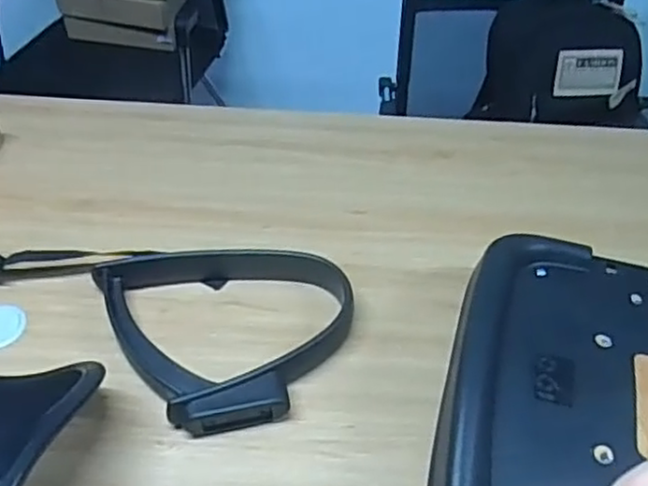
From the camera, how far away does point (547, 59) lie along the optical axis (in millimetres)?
1287

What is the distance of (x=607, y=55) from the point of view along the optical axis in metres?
1.311

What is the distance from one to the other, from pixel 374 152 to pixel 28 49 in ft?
4.304

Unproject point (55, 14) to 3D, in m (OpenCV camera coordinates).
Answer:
(-0.759, -0.647, 1.995)

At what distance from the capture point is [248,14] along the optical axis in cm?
226.9

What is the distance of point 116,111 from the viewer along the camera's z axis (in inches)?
45.83

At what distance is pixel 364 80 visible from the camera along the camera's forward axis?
2522mm

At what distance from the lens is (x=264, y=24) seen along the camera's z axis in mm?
2303

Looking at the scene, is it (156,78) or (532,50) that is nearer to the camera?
(532,50)

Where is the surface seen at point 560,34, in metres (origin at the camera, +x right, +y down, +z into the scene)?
(0.441, -0.389, 1.276)

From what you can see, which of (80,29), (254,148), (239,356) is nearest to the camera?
(239,356)

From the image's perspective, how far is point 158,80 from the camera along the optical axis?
205.6 centimetres

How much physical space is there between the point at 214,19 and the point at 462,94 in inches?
37.76

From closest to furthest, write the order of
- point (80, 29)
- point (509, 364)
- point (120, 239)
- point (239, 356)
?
point (509, 364) → point (239, 356) → point (120, 239) → point (80, 29)

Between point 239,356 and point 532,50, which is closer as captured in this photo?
point 239,356

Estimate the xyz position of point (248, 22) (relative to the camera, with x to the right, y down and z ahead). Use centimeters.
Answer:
(-24.7, -72.0, 227.9)

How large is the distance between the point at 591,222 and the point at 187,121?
654mm

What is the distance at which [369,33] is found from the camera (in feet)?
7.902

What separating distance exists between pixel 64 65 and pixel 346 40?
3.054 ft

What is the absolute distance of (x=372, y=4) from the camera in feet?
7.731

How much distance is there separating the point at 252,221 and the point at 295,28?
147.2 centimetres

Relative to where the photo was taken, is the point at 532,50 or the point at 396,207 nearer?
the point at 396,207

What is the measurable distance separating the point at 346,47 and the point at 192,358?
179.5cm
